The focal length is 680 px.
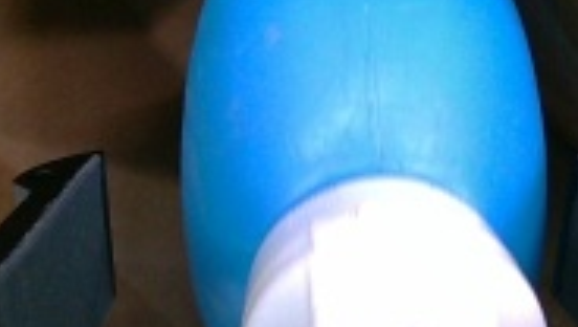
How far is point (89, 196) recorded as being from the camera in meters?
0.095

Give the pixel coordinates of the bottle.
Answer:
[365, 102]

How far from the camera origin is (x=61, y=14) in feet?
0.659

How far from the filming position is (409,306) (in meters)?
0.063

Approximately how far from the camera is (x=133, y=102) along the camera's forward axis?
20.0 cm

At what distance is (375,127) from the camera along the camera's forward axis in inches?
3.05

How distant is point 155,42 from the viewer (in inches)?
9.73
